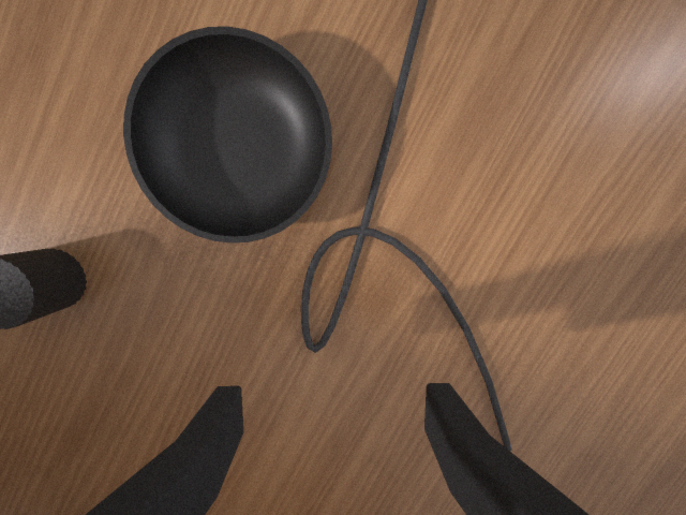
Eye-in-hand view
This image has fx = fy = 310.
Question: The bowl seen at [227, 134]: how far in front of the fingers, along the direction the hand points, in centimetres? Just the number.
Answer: 5.2

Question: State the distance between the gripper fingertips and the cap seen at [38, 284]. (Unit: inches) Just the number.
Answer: 5.6

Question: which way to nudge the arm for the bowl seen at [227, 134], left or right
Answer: left

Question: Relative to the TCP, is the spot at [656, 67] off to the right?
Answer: Yep

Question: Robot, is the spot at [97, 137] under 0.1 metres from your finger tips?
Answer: Nope

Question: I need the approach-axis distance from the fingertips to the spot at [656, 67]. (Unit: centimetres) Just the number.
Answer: 5.7

